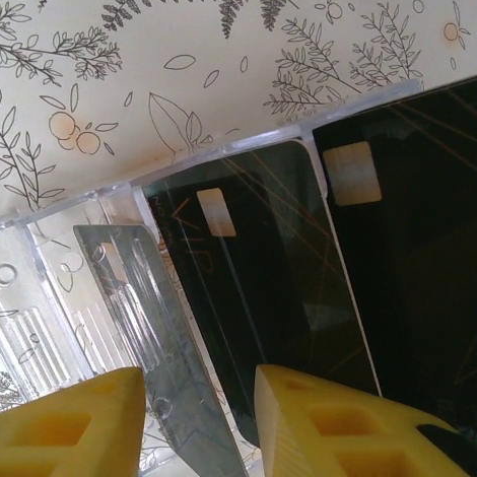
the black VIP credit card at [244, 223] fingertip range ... 4.1 cm
